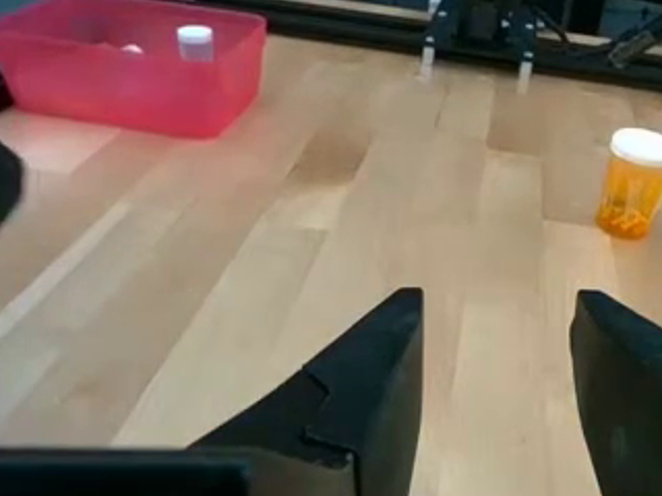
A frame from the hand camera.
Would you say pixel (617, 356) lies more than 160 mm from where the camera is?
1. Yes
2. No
2. No

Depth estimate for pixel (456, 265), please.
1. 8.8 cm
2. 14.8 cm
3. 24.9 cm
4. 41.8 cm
4. 41.8 cm

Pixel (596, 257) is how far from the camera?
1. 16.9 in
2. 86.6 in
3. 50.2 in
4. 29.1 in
1. 16.9 in

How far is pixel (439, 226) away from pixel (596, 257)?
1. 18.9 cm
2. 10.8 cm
2. 10.8 cm

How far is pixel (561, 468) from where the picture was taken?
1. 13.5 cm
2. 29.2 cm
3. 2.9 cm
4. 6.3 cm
2. 29.2 cm

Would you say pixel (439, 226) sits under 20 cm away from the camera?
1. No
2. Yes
1. No

